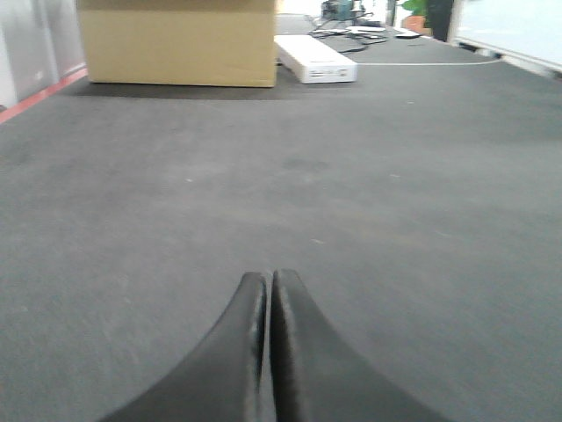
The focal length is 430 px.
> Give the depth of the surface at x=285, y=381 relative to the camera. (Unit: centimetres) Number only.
8.4
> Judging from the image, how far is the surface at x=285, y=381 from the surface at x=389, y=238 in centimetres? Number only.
39.0
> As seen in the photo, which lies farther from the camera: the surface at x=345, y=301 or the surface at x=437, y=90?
surface at x=437, y=90
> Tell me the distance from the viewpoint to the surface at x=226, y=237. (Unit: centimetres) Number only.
45.1
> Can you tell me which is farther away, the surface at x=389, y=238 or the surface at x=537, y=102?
surface at x=537, y=102
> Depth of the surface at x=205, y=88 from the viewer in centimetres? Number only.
106.2
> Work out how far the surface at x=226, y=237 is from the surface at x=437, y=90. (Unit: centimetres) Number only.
81.7
